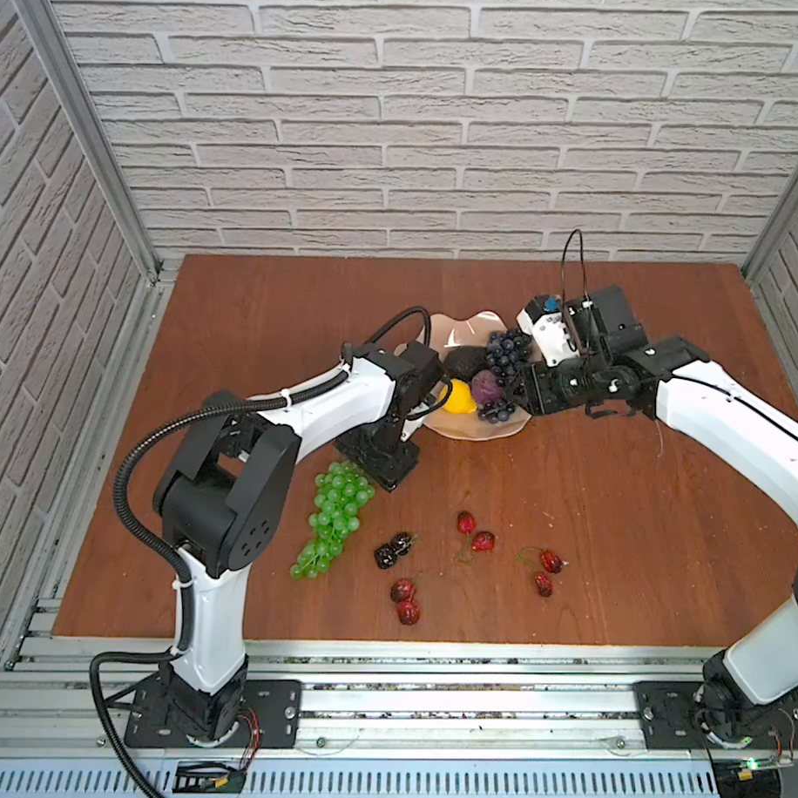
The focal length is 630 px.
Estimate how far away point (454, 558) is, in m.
0.878
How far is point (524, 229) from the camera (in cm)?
122.8
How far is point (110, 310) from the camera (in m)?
1.135
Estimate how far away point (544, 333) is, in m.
0.819
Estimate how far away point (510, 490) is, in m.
0.951
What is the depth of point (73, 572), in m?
0.859
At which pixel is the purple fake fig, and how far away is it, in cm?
(485, 386), 100.1 cm
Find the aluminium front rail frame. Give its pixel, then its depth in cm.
(382, 726), 74.8 cm
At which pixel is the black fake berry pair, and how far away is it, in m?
(386, 555), 0.860 m
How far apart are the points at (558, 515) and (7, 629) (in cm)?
77.6
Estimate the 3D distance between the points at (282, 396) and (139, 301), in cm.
81.0
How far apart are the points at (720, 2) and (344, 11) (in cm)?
53.7
